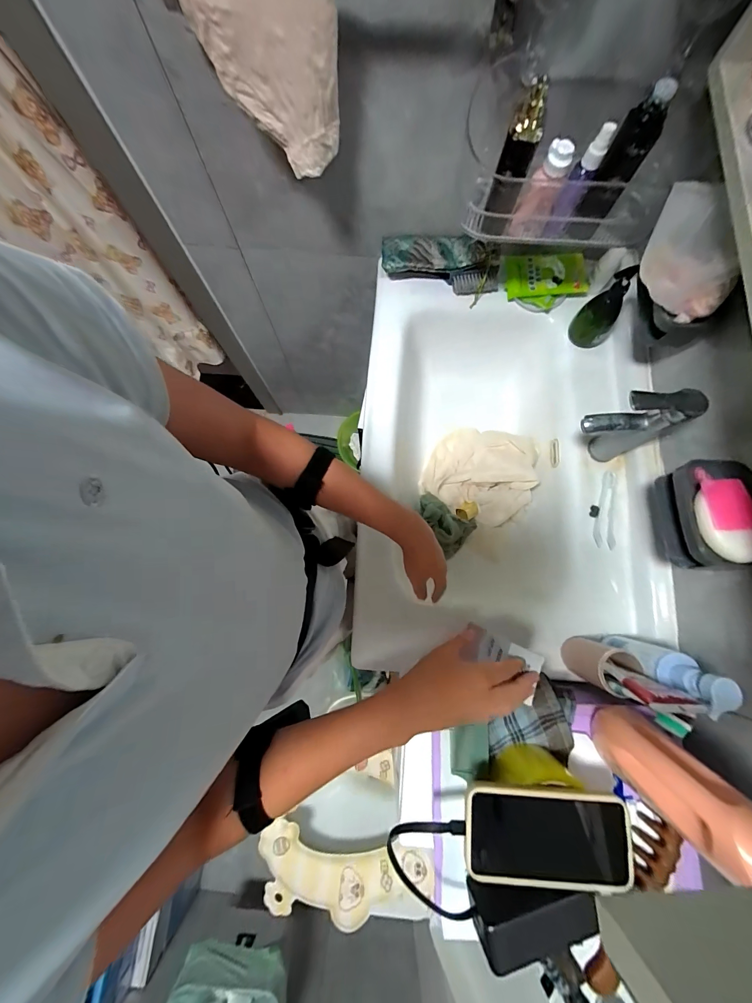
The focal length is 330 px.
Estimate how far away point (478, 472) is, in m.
0.634
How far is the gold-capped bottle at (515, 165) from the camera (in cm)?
42.6
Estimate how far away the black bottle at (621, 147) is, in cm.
42.3
